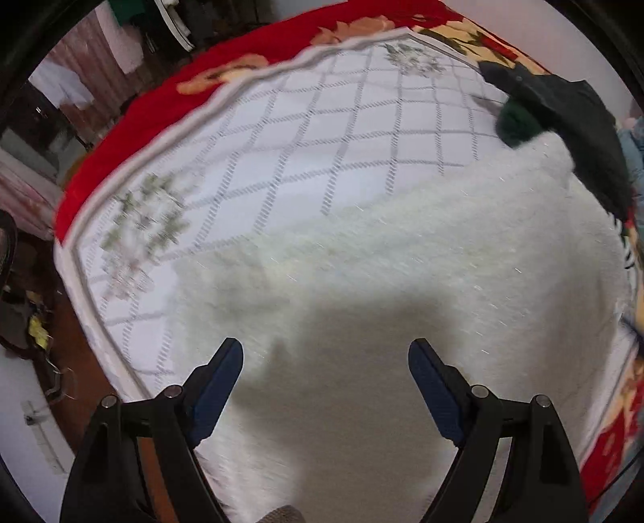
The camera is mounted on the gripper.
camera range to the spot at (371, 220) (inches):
8.1
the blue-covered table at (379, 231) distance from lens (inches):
not found
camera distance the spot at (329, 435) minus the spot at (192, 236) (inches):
-1.6
